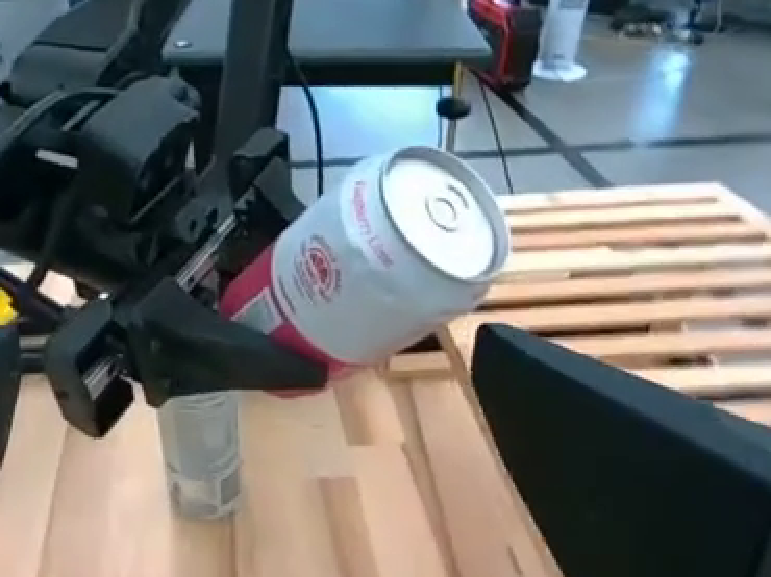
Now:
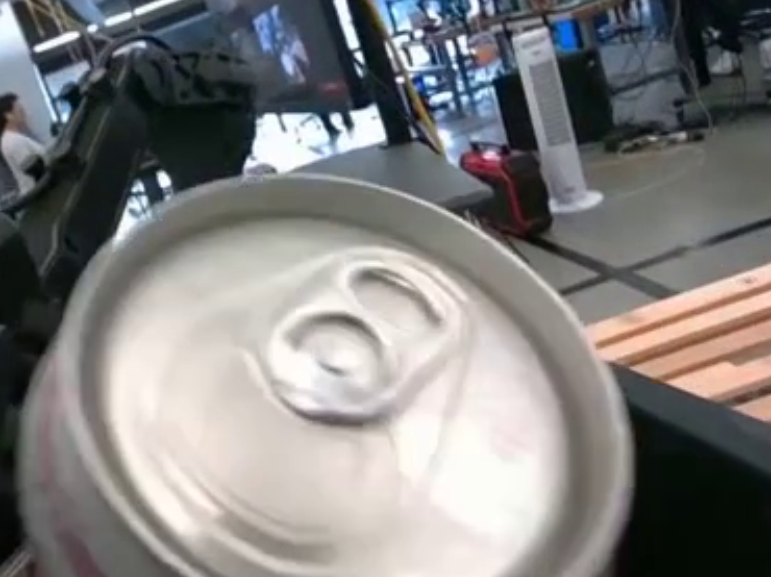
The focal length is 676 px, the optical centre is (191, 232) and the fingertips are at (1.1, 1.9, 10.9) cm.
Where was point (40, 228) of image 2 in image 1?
[118, 2]
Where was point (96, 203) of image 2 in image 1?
out of view
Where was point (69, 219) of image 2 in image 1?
[146, 1]
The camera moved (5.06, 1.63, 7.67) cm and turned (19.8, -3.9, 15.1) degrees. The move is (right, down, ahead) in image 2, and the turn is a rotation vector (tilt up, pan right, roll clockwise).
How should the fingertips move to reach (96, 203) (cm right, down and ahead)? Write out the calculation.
Match in image 1: out of view, so can't triangulate
Depth ≈ 33.4 cm
Right of the camera = (x - centre x) × depth / focal length = (96 - 191) × 33.4 / 676 = -4.7 cm
Down from the camera = (y - centre y) × depth / focal length = (203 - 232) × 33.4 / 676 = -1.4 cm
Offset = (right, down, depth) - fingertips = (-4.7, -1.4, 33.4) - (1.1, 1.9, 10.9) = (-5.8, -3.3, 22.5) cm
Between the fingers? no
